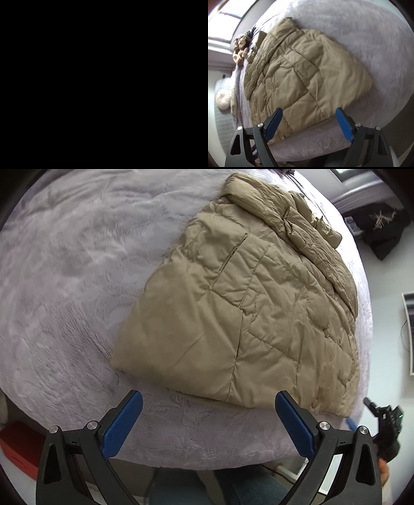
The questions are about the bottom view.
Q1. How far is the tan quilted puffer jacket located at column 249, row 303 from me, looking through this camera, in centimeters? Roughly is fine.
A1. ~17 cm

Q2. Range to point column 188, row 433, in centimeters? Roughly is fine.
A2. ~18 cm

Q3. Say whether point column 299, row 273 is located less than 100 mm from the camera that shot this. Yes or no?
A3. no

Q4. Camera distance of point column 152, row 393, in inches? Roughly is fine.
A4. ~7 in

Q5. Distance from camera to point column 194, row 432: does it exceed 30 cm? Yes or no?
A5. no

